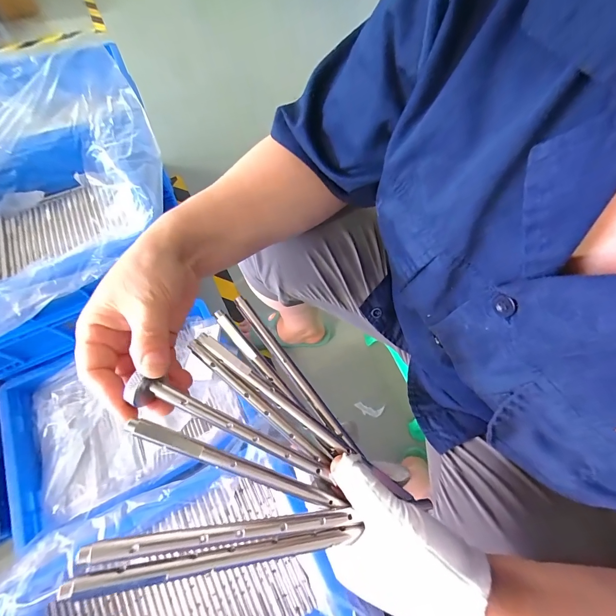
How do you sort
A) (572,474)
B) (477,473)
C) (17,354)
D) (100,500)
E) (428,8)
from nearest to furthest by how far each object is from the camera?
(428,8) → (572,474) → (477,473) → (100,500) → (17,354)

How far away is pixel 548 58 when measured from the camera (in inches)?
5.29

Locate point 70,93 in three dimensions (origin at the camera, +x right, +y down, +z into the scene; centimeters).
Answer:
(-57.1, -51.7, 72.6)

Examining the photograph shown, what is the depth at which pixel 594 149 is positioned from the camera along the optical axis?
0.428ft

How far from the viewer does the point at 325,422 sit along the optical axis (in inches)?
9.02

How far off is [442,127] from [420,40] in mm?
45

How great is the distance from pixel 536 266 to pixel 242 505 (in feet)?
1.698

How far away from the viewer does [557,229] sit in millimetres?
153

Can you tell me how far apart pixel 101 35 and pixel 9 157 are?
1.458 meters

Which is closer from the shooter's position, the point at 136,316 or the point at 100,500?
the point at 136,316

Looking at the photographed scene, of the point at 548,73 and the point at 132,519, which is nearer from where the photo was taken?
the point at 548,73

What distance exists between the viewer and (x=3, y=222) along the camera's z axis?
1.777ft

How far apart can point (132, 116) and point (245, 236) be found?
507mm

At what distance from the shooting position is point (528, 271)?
0.550 ft

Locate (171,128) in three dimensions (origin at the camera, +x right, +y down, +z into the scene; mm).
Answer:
(-528, -697, 1170)

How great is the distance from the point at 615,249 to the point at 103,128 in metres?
0.747

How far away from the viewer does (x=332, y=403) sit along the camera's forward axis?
0.685 metres

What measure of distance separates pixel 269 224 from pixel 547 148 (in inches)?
7.95

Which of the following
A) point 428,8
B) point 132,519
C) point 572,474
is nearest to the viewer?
point 428,8

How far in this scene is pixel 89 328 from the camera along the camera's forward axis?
0.193 meters

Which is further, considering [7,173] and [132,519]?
[7,173]

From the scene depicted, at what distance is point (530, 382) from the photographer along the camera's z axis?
0.190 metres

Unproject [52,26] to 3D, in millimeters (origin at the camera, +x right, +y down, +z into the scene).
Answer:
(-1224, -1350, 1450)
